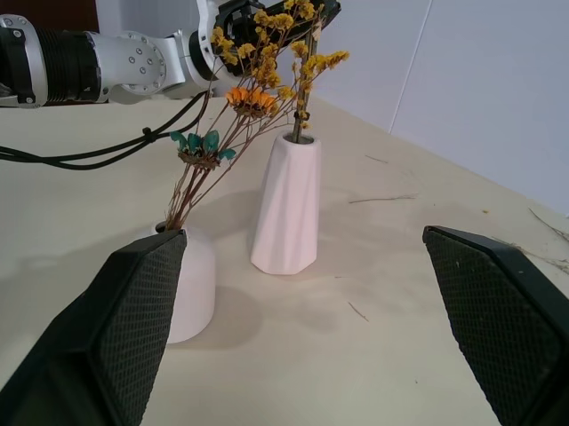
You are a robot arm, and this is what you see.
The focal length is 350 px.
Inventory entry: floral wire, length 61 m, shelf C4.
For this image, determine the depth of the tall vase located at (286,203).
337 mm.

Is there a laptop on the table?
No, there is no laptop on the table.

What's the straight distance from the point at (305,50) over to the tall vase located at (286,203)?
151 mm.

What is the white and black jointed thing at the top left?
A robot arm

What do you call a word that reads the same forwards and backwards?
A palindrome

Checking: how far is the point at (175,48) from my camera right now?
334 mm.

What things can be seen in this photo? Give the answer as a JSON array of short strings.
["faceted vase", "rounded vase", "dried flowers", "robot arm", "black cables", "gripper fingers", "table", "wall", "bits of dried stem"]

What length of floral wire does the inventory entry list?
The entry lists 61 m of floral wire.

